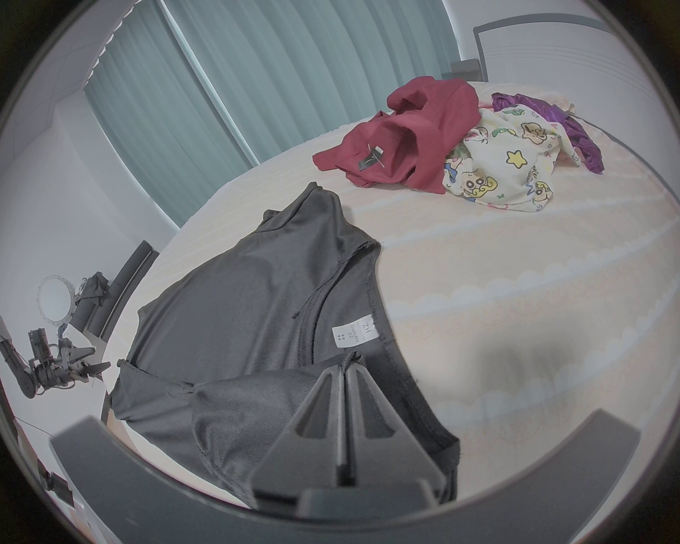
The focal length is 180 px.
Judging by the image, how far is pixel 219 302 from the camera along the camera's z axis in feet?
0.736

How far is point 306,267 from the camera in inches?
7.59

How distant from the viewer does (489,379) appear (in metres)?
0.083

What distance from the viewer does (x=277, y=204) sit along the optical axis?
0.378 m

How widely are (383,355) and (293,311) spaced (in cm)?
9.1

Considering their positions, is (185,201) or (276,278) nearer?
(276,278)

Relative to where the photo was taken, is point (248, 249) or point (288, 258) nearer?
point (288, 258)

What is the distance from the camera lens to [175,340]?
21.5cm

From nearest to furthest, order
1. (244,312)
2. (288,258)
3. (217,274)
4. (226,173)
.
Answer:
(244,312) < (288,258) < (217,274) < (226,173)

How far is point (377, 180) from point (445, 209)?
0.332 ft

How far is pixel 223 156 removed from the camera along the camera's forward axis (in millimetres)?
1357

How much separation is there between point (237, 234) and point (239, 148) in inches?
60.24

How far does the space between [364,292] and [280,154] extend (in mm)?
1228

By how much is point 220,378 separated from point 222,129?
191.0 centimetres

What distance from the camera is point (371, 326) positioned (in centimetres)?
13.4

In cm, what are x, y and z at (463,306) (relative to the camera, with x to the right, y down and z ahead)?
(9.0, 2.5, 11.8)

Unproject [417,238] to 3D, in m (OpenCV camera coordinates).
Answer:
(0.077, -0.033, 0.172)

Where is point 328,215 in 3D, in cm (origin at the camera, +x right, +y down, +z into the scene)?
(-1.5, -7.2, 22.9)

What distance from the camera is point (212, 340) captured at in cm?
18.5

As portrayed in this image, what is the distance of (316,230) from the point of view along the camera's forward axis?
22.5cm

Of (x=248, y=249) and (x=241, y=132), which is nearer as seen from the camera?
(x=248, y=249)

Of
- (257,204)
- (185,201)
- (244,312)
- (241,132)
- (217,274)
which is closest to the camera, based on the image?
(244,312)

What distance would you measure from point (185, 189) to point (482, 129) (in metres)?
2.549
